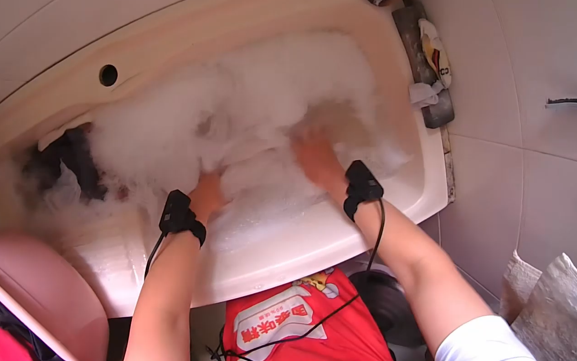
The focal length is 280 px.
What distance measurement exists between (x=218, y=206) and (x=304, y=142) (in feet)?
0.68

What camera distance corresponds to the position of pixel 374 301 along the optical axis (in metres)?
1.04

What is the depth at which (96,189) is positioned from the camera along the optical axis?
45.2 centimetres

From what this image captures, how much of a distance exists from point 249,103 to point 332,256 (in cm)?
31.2

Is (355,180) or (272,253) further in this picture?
(272,253)

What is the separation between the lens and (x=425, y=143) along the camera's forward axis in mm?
457

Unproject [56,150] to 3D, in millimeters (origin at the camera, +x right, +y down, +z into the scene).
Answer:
(-465, -40, 421)

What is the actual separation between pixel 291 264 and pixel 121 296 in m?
0.34

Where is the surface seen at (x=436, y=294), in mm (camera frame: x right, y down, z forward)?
(171, 137, 271)

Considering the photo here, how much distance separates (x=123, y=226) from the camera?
0.48 m

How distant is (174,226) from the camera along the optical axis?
38.6 cm

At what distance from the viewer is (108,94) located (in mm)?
348

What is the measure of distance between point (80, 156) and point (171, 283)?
327mm

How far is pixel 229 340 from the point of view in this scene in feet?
1.81

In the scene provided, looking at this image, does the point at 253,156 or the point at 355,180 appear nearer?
the point at 355,180

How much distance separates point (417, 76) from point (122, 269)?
64.1cm

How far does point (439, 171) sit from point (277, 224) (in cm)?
33.0

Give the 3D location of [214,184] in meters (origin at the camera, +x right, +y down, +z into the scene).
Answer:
(-0.141, 0.009, 0.522)

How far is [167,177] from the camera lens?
1.625 feet

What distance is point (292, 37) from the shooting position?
45.1 centimetres
